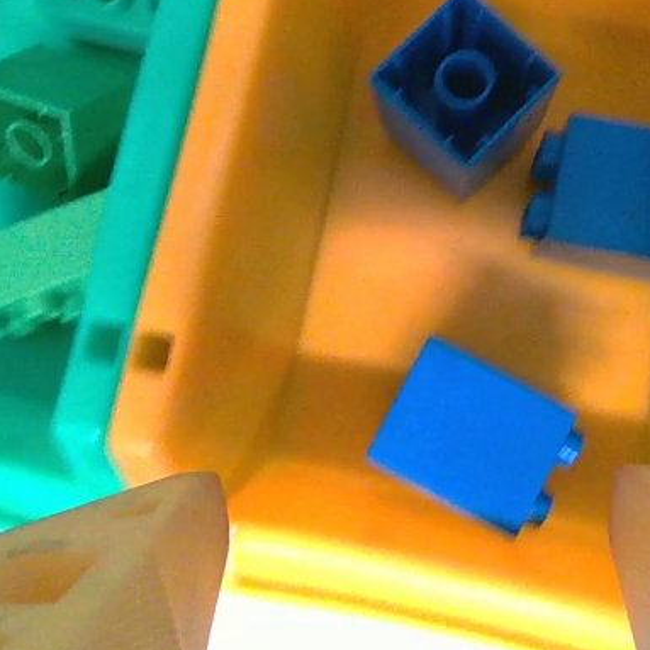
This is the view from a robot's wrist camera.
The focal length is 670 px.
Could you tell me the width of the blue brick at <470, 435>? 3.8cm
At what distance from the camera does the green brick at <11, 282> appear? 16.3cm
